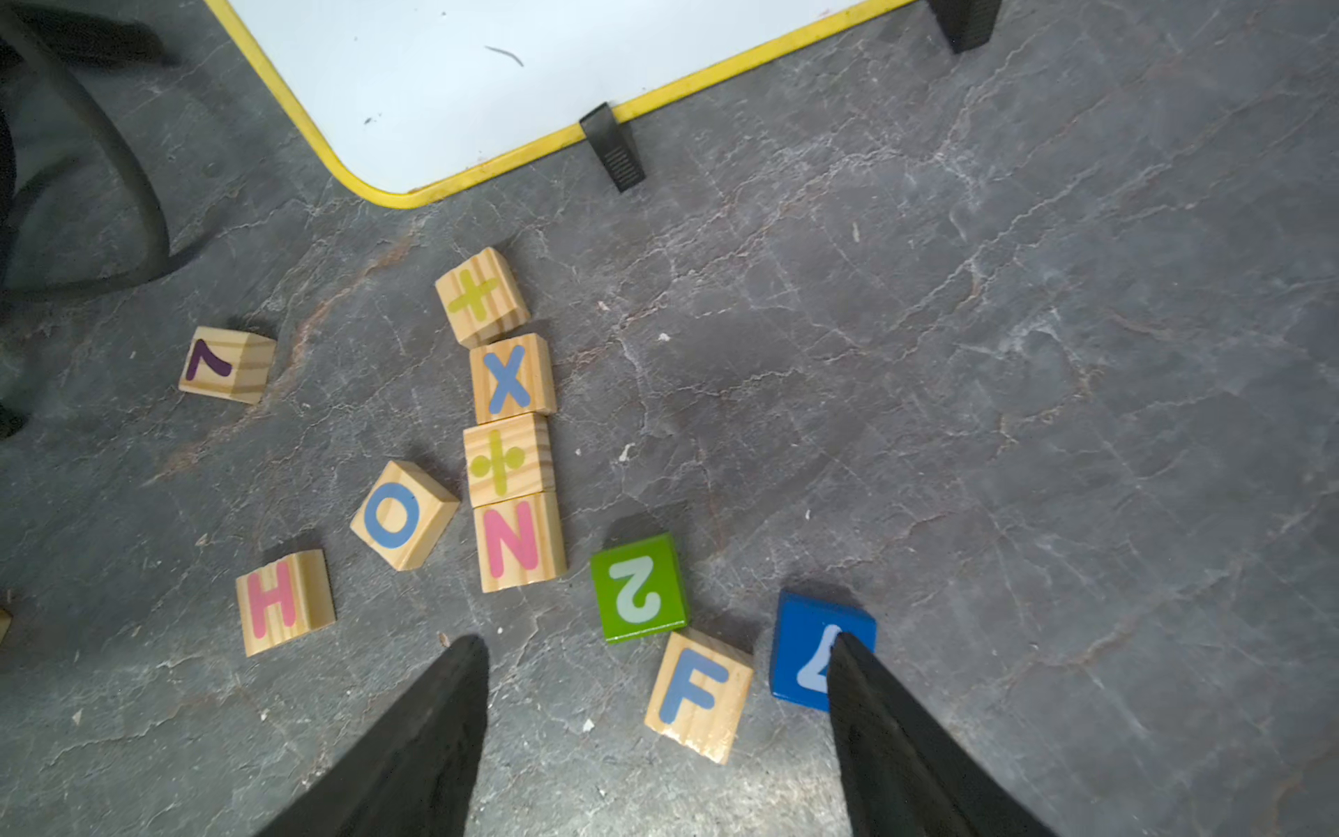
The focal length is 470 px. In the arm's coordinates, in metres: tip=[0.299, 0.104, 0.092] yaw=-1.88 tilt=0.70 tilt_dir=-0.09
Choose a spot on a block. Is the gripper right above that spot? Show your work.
Block: pixel (402, 518)
Spot straight below the gripper: (700, 603)
Error right in the picture ≈ -0.118 m
Error up in the picture ≈ 0.027 m
Picture right, in the arm's axes = (cos(yaw), sin(yaw)) = (cos(-1.88), sin(-1.88)) = (-0.304, -0.953)
Picture up, in the arm's axes = (-sin(yaw), cos(yaw)) = (0.953, -0.304)
Move = error right × picture right + error up × picture up = -0.118 × (-0.304, -0.953) + 0.027 × (0.953, -0.304) = (0.062, 0.104) m
Goal = tip + move = (0.299, 0.104) + (0.062, 0.104) = (0.361, 0.208) m
Distance to move = √(0.062² + 0.104²) = 0.121 m
Lined up (within 0.02 m)? 0.121 ≥ 0.02, so no
